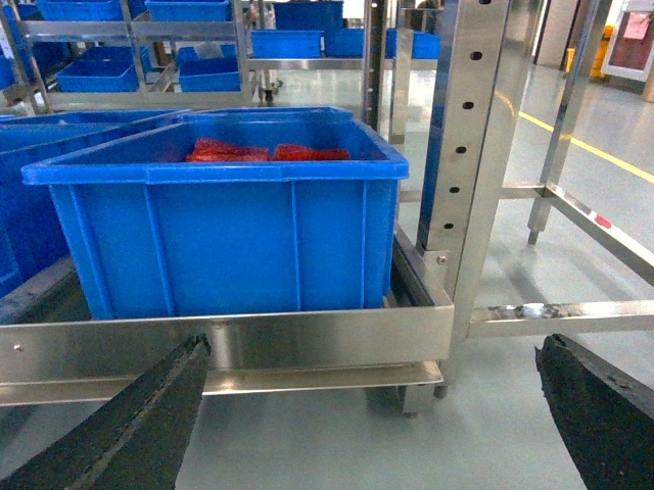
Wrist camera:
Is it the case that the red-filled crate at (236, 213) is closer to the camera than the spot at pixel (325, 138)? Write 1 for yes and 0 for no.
1

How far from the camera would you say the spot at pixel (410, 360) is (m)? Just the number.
0.455

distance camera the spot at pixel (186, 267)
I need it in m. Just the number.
0.408

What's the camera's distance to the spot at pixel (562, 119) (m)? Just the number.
1.106

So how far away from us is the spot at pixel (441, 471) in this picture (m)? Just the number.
0.664

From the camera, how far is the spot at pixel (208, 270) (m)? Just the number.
0.410

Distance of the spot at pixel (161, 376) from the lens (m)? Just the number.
0.081

